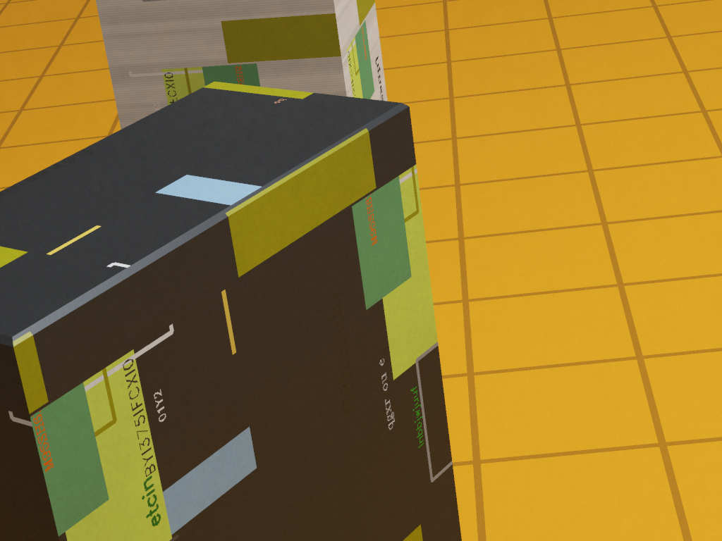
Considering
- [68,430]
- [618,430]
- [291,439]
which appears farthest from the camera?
[618,430]

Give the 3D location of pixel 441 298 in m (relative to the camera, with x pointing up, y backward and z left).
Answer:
(-0.010, -0.595, -0.028)

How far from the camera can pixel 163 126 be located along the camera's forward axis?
26.6 centimetres

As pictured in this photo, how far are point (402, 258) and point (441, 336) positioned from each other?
0.30 meters

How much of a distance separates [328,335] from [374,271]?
14mm

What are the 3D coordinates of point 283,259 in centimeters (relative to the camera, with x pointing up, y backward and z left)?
(0.2, -24.2, 1.1)

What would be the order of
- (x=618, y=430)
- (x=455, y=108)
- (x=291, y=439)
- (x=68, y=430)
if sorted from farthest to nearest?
(x=455, y=108)
(x=618, y=430)
(x=291, y=439)
(x=68, y=430)

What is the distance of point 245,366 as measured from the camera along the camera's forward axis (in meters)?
0.24

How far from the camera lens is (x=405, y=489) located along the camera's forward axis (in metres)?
0.28

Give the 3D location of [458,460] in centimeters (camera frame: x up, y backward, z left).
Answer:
(-5.5, -49.6, -2.8)

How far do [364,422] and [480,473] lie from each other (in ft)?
0.75

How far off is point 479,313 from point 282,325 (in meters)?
0.34

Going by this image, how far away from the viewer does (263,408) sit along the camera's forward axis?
0.24 m

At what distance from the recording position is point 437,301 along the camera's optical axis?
593 millimetres

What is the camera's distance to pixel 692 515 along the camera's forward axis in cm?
45.5

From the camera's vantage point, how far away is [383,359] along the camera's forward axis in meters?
0.27

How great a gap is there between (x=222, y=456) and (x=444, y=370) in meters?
0.31

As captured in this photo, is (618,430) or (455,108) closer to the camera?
(618,430)

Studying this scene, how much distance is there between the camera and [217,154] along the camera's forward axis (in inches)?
9.88

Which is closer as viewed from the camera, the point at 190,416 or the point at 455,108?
the point at 190,416

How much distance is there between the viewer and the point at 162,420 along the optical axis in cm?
22.6

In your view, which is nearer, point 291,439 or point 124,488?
point 124,488

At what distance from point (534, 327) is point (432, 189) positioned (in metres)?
0.13
